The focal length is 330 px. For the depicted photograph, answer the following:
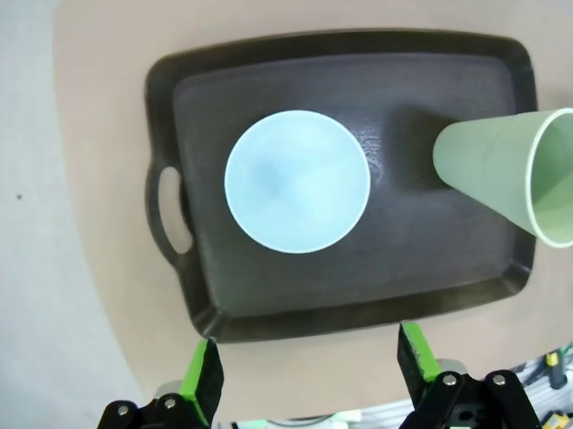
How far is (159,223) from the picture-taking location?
308 mm

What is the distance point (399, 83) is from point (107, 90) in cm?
28.5

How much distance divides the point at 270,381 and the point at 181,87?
0.352 metres

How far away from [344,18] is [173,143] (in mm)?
204

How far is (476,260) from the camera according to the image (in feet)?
1.197

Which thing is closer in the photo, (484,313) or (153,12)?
(153,12)

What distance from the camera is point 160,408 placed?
0.081m

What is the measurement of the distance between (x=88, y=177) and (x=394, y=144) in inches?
12.12

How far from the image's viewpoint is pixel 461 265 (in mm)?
364

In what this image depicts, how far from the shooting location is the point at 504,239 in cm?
36.0

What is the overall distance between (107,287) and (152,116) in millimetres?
187

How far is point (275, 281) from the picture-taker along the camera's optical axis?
1.110 feet

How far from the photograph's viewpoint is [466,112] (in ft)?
1.044

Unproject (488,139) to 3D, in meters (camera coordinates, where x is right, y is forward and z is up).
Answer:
(0.139, 0.195, 0.052)

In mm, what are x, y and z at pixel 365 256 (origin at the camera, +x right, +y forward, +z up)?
(84, 346, -45)

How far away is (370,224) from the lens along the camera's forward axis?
33.7 centimetres

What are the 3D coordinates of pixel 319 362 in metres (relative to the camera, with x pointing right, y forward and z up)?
(0.042, 0.385, -0.185)

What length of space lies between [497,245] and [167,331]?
1.356ft

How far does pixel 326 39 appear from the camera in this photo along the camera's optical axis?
27.7cm

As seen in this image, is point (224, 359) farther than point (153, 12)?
Yes
